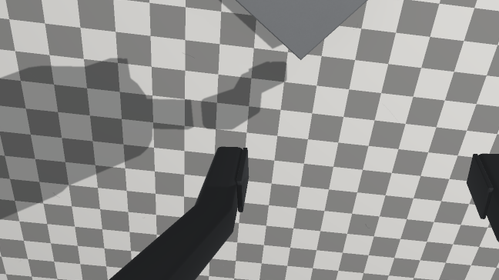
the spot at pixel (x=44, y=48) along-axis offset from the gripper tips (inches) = 5.2
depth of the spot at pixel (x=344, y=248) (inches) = 14.7
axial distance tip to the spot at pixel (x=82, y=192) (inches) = 5.3
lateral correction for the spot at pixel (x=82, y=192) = left
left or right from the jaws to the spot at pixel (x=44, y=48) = left
